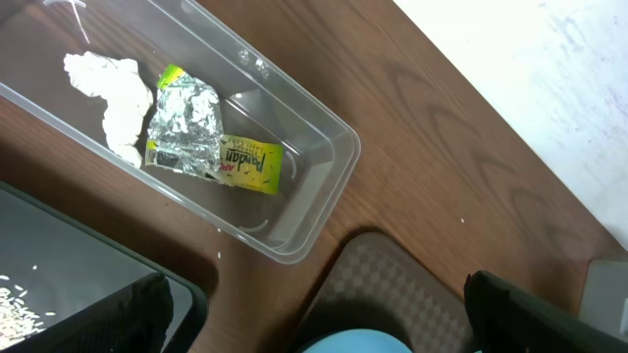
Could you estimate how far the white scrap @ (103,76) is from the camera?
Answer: Around 0.262 meters.
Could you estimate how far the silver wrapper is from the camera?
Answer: Around 0.290 meters.
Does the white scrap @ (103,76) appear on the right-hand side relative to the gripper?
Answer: No.
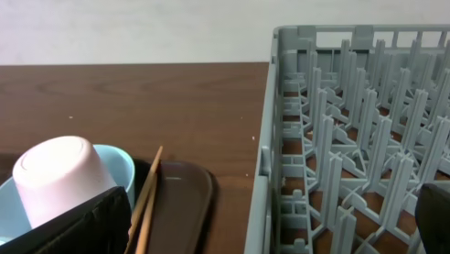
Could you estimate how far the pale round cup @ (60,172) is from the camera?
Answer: Around 0.228 meters.
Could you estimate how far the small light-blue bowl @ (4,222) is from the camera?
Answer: Around 0.255 meters.
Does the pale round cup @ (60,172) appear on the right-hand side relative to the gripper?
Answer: No.
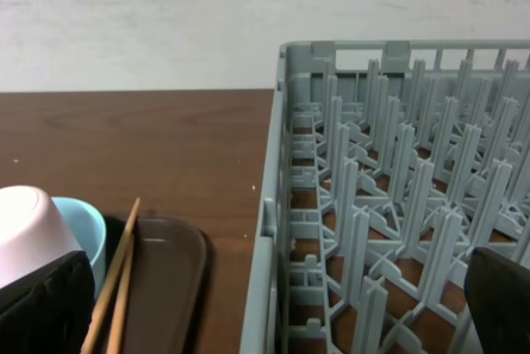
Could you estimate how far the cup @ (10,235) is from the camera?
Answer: Around 0.229 meters.
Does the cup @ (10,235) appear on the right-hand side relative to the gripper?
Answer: No.
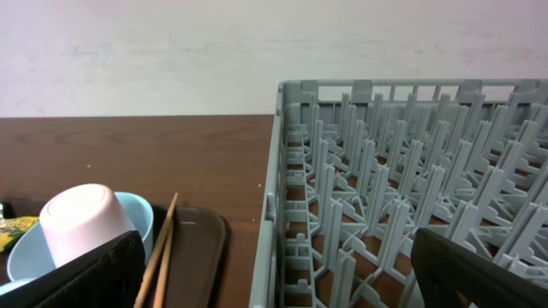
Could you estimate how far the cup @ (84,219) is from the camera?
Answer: Around 0.229 meters.
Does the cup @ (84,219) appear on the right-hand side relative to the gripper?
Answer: No.
